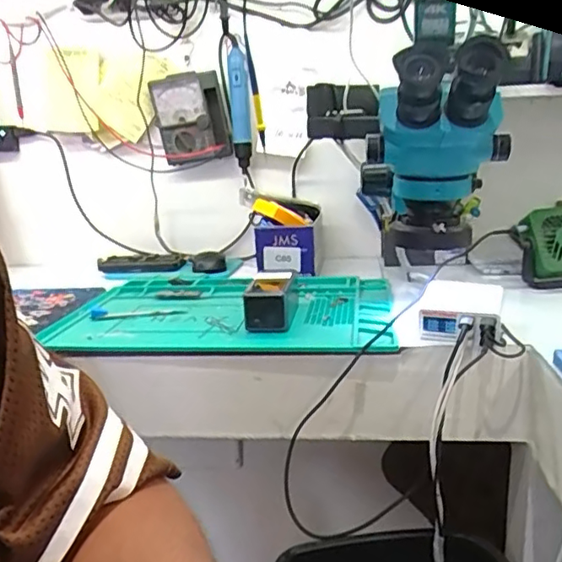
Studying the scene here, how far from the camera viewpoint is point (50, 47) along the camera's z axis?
3.076ft

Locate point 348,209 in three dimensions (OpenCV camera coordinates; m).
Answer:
(0.117, -0.124, 1.013)

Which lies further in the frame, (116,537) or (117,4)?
(117,4)

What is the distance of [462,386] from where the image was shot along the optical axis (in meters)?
0.64

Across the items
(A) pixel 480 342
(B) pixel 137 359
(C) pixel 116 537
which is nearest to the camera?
(C) pixel 116 537

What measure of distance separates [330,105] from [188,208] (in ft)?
1.12

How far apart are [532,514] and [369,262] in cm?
51.5

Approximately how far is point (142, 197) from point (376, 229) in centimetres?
41.6

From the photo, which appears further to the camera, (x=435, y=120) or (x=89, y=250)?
(x=89, y=250)

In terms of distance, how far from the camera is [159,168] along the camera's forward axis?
39.02 inches

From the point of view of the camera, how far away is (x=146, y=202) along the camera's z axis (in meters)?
1.02

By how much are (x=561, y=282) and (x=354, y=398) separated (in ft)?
1.26

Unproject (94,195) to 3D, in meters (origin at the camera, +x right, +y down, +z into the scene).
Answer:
(-0.328, -0.150, 1.020)

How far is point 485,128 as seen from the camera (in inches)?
22.12

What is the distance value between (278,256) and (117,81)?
386mm

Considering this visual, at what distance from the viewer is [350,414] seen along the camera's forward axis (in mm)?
665

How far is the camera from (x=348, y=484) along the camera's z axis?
47.80 inches

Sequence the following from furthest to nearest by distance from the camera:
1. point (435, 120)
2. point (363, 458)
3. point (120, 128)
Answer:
1. point (363, 458)
2. point (120, 128)
3. point (435, 120)

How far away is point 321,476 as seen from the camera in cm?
122.8

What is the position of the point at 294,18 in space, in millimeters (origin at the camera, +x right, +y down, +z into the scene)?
(20, -378, 838)

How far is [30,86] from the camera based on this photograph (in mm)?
967

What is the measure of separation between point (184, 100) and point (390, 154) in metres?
0.44

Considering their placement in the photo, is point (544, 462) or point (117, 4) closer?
point (544, 462)
